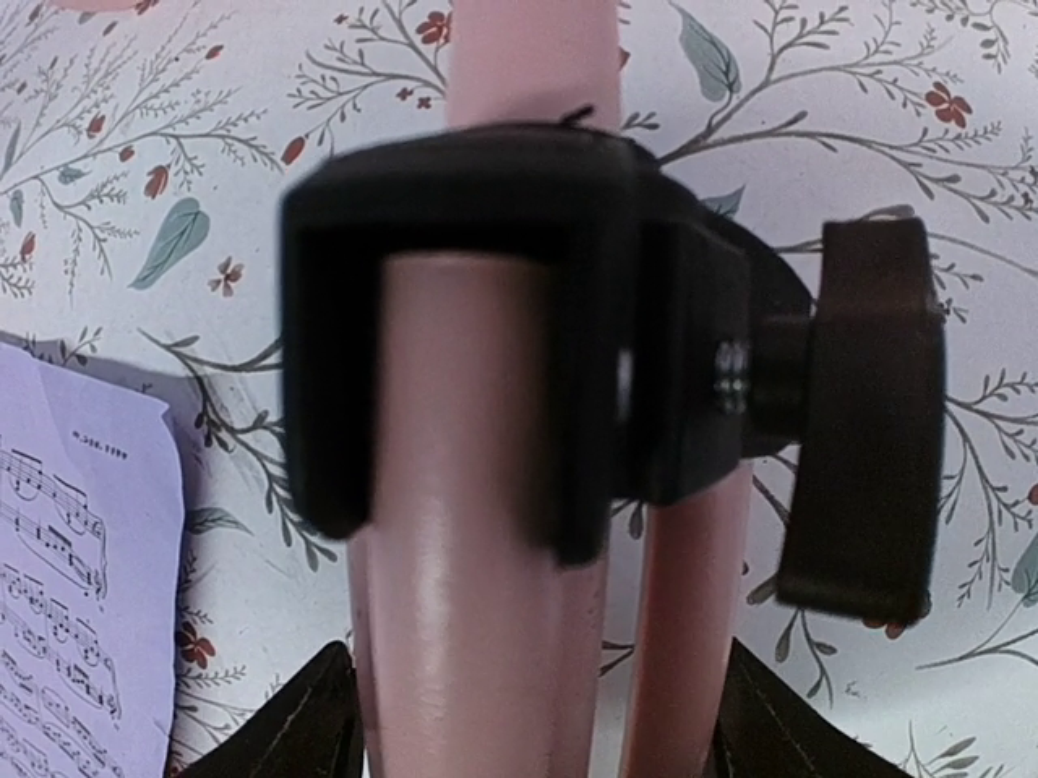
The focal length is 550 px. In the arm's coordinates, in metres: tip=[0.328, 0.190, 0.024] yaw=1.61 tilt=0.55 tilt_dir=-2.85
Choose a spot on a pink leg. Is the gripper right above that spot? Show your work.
Pink leg: at (698, 535)
Where the gripper would land: (541, 636)
Gap right in the picture ≈ 0.026 m
Gap up in the picture ≈ 0.030 m
Picture right, in the arm's axes = (cos(yaw), sin(yaw)) = (cos(1.61), sin(1.61)) = (-0.039, 0.999)
Picture up, in the arm's axes = (-sin(yaw), cos(yaw)) = (-0.999, -0.039)
Move = gap right × picture right + gap up × picture up = 0.026 × (-0.039, 0.999) + 0.030 × (-0.999, -0.039) = (-0.031, 0.025) m
New position = tip + move = (0.328, 0.190) + (-0.031, 0.025) = (0.297, 0.215) m
Distance to move = √((-0.031)² + 0.025²) = 0.040 m
Lined up (within 0.02 m)? 0.040 ≥ 0.02, so no
